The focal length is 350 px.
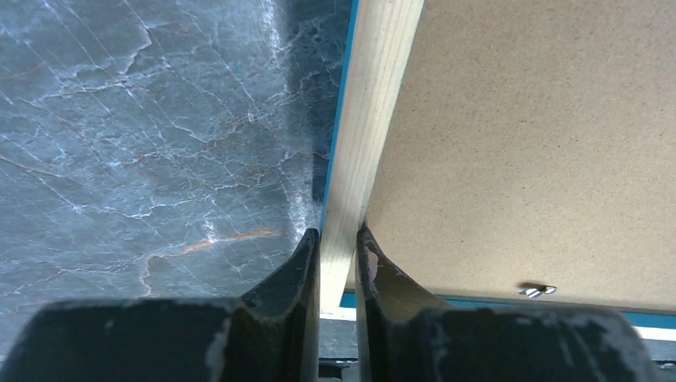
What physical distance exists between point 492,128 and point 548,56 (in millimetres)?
28

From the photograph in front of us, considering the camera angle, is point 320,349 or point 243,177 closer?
point 243,177

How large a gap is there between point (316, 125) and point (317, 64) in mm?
22

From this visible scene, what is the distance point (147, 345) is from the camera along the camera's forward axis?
0.031 meters

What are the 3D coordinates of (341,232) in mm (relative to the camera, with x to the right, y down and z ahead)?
(-1, 17, 141)

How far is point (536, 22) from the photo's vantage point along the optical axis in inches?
3.81

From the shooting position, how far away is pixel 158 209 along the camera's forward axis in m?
0.155

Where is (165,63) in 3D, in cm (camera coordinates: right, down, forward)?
(-5.6, -4.0, 10.7)

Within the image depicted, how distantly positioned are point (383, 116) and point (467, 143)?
0.037 meters

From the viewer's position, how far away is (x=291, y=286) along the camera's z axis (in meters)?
0.086

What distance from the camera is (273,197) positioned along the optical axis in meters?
0.149

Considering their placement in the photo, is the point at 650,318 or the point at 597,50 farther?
the point at 650,318

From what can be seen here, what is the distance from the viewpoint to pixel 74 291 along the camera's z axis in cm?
20.7

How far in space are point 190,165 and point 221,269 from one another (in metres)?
0.075

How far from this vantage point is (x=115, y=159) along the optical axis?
0.134 metres

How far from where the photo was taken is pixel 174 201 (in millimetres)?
151

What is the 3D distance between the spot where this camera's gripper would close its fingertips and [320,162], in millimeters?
34

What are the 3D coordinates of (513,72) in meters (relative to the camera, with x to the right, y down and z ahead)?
(0.053, -0.037, 0.107)

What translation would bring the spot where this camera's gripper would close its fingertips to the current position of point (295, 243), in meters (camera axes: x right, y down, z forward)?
(-0.022, 0.007, 0.023)

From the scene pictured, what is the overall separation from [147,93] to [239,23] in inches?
1.64

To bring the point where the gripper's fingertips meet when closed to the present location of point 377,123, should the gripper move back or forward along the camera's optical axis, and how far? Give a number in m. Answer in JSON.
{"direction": "back", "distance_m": 0.039}

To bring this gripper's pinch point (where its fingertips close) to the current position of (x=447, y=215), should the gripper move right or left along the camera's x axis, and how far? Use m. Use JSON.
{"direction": "right", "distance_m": 0.048}

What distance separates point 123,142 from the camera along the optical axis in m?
0.128

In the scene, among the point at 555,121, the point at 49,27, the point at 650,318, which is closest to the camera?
the point at 49,27

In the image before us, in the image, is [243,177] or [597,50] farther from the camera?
[243,177]

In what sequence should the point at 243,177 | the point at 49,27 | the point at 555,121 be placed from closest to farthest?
the point at 49,27, the point at 555,121, the point at 243,177
